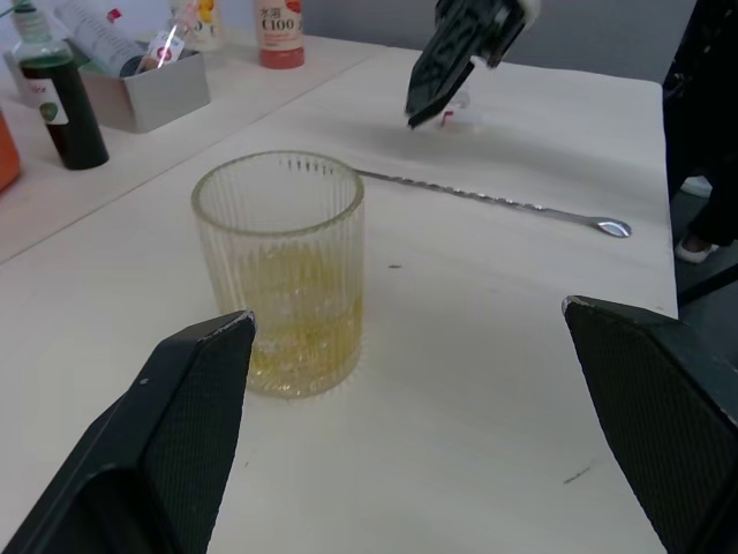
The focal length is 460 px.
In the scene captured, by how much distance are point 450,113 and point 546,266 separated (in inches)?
9.50

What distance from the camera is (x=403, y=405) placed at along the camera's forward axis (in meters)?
0.212

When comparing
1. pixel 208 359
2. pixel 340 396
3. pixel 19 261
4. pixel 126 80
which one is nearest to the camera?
pixel 208 359

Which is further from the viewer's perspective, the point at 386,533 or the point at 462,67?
the point at 462,67

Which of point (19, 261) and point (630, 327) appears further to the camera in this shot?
point (19, 261)

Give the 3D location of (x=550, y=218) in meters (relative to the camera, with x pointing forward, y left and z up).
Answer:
(0.334, -0.135, 0.044)

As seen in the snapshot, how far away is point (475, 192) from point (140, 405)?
33.3cm

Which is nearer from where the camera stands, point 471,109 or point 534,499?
point 534,499

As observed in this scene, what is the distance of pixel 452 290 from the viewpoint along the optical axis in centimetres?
27.4

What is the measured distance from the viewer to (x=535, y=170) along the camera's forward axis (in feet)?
1.286

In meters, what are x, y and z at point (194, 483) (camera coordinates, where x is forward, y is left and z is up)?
(0.068, 0.026, -0.031)

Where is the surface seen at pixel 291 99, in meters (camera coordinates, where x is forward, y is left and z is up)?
(0.521, 0.088, 0.204)

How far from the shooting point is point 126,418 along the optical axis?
0.201ft

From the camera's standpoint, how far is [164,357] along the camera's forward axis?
73 mm

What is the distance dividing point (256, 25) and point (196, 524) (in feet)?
2.117

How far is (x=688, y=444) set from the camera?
2.51 inches

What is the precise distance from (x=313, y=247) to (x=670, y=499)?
13.4 centimetres

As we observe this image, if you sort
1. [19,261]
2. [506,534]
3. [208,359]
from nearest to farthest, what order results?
1. [208,359]
2. [506,534]
3. [19,261]

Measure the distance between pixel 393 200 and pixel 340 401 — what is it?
182 mm

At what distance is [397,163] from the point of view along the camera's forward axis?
39.7 centimetres

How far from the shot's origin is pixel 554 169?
0.394 metres

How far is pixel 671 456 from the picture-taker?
0.067 meters

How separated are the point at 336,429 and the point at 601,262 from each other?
20.6 centimetres
